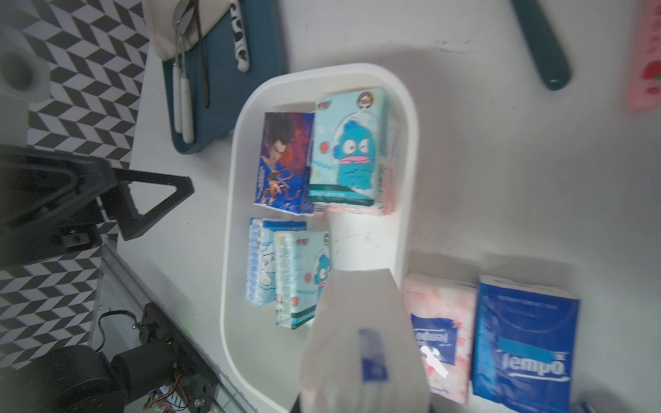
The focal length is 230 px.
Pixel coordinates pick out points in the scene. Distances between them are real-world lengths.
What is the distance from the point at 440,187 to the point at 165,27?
16.50 inches

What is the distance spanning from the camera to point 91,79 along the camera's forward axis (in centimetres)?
40.5

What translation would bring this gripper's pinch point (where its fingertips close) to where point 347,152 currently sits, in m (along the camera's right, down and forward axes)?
(0.000, -0.089, 0.061)

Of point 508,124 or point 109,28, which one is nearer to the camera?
point 508,124

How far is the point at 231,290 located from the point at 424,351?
0.565ft

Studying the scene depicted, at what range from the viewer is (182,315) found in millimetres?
348

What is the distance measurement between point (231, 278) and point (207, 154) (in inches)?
7.42

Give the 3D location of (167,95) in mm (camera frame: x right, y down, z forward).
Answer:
(-264, -169, 354)

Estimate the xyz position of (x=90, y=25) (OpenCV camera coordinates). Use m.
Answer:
(-0.413, -0.288, 0.383)

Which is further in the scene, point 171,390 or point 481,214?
point 171,390

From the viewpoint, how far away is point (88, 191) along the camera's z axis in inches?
7.44

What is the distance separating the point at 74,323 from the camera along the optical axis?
0.494 m

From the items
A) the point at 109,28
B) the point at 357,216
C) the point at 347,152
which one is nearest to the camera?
the point at 347,152

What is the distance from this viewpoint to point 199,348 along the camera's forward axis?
32.9 cm

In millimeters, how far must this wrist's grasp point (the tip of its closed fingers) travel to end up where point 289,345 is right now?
172

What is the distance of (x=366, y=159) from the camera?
0.497ft

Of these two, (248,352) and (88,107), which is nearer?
(248,352)

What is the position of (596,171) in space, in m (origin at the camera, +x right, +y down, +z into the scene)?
(0.159, -0.024, 0.143)

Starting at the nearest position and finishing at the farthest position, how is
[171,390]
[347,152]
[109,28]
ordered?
[347,152], [171,390], [109,28]

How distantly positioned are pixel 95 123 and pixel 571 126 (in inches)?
26.35

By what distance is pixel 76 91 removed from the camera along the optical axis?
398 millimetres

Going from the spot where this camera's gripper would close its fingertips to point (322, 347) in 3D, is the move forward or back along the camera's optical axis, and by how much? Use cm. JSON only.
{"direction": "back", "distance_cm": 4.1}

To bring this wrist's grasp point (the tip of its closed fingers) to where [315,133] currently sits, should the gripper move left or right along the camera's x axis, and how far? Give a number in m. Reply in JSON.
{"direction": "left", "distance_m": 0.022}

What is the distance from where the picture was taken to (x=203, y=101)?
32.0 centimetres

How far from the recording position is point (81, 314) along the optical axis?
0.498 m

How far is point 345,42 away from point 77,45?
0.478 meters
